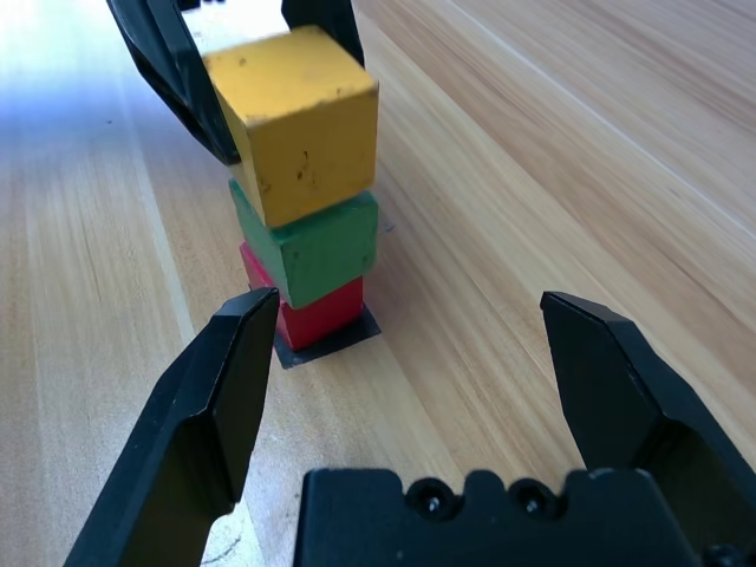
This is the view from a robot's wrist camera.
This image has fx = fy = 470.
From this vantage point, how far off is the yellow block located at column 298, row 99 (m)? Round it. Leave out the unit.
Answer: 0.13
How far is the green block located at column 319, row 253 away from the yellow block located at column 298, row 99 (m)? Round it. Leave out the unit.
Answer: 0.06
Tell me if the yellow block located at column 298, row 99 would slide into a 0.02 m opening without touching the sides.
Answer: no
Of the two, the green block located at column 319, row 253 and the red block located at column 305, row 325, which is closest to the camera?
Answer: green block
